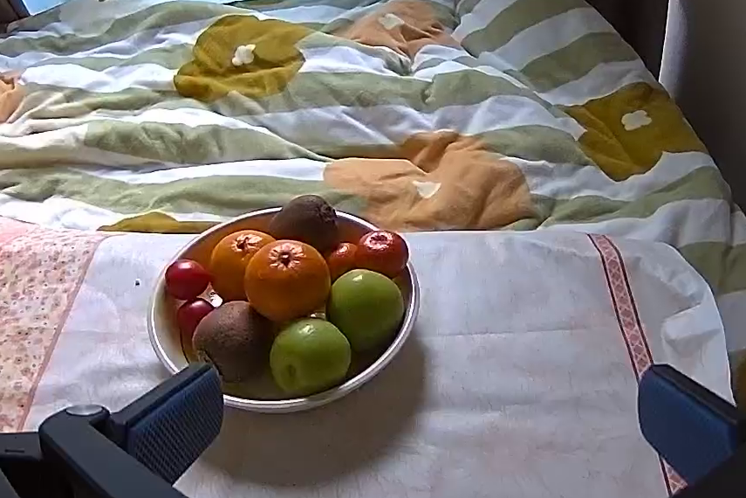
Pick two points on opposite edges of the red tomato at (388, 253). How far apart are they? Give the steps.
Physical size ~ 3.9 cm
Opposite edges: (357, 244), (408, 259)
Apparent size = sqrt((408 - 357)**2 + (259 - 244)**2) = 53 px
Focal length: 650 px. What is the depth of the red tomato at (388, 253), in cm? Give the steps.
Depth = focal length * physical size / apparent size = 650 * 3.9 / 53 = 47.8 cm
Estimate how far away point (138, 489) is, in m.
0.07
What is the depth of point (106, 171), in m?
0.97
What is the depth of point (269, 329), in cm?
44.1
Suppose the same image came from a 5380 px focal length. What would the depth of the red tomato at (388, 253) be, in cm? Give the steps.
Depth = focal length * physical size / apparent size = 5380 * 3.9 / 53 = 395.9 cm
